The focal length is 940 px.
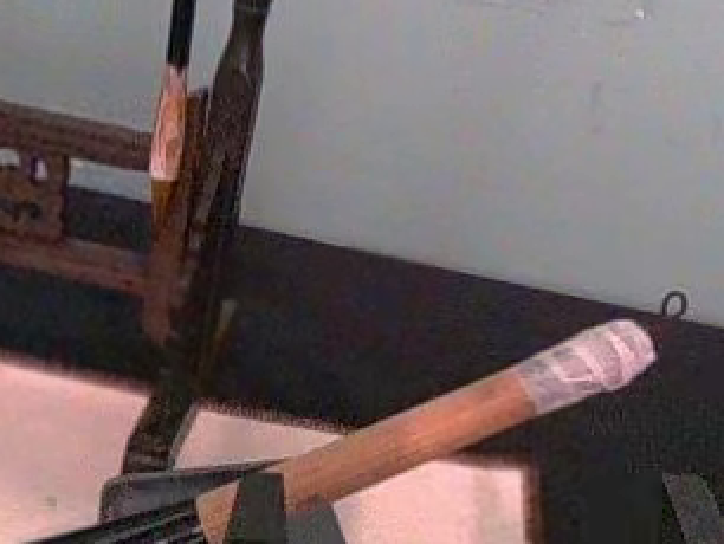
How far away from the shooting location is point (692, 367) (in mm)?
453

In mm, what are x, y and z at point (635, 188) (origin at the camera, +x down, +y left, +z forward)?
(-44, -142, 472)

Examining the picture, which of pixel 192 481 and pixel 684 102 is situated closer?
pixel 192 481

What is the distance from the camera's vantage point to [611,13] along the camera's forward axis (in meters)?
0.430

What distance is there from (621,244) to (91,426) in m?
0.283

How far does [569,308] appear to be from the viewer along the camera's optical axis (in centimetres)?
48.2

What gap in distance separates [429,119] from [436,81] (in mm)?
20

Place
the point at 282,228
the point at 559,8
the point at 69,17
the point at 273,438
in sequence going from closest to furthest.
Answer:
1. the point at 273,438
2. the point at 559,8
3. the point at 69,17
4. the point at 282,228

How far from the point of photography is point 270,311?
435mm

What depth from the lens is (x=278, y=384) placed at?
1.274 ft

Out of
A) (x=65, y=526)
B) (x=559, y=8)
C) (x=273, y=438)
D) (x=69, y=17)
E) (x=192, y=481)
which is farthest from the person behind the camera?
(x=69, y=17)

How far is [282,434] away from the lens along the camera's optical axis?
359 millimetres

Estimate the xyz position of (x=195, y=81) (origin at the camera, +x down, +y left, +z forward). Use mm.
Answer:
(-96, 83, 470)

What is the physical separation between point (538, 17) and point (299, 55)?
118 mm

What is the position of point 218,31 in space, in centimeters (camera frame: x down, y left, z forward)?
(-11.8, 7.0, 45.7)

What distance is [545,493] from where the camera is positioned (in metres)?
0.359

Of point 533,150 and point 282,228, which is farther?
point 282,228

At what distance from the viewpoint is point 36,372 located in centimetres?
36.6

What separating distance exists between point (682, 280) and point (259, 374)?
0.242 metres

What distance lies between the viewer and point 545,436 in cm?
38.8

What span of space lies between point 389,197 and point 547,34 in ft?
0.386

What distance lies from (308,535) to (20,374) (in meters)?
0.161

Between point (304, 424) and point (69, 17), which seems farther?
point (69, 17)
